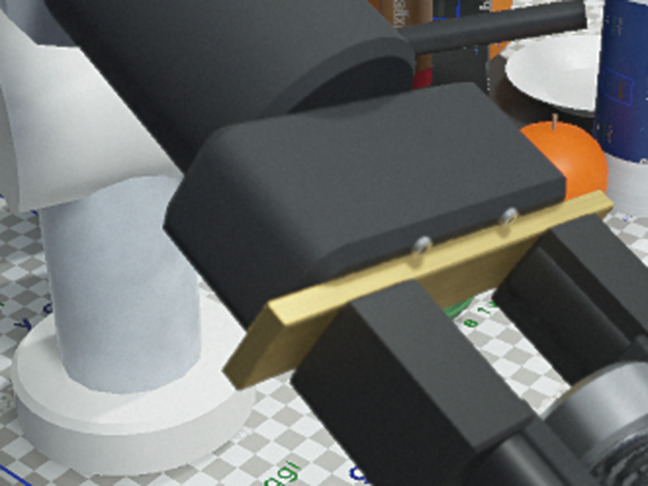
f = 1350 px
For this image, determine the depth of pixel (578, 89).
106.8cm.

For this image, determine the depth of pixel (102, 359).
69.5cm.

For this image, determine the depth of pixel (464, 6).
97.1cm.

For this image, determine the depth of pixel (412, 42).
92.6cm.

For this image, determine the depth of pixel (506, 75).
110.3cm.

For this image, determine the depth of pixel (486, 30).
91.6cm.

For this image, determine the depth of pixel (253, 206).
26.5cm.

